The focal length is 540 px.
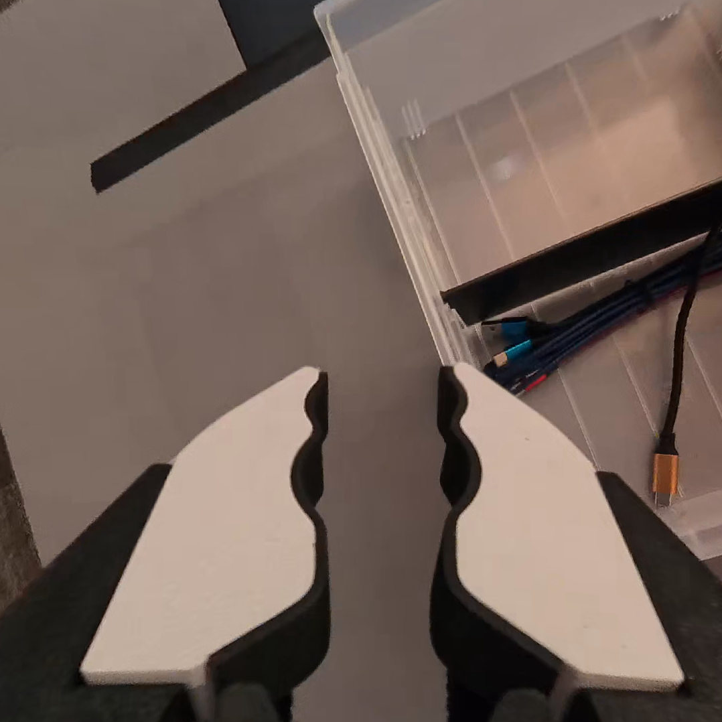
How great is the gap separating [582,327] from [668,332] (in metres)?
0.055

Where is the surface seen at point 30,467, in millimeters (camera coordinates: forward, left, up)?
(393, 234, -80)

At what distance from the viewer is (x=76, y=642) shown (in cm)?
6.4

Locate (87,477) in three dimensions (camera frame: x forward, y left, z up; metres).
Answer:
(0.379, 0.187, -0.085)

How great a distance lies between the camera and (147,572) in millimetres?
73

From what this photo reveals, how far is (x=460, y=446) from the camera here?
0.322ft

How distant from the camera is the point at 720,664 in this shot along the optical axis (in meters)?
0.059

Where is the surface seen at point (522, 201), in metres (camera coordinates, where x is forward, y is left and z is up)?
(0.327, -0.098, 0.092)

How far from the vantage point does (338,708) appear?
0.997 feet

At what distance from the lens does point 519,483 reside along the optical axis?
0.088 metres

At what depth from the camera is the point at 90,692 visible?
5.9cm

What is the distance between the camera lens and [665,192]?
0.305 metres

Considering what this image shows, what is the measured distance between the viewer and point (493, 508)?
0.083 meters
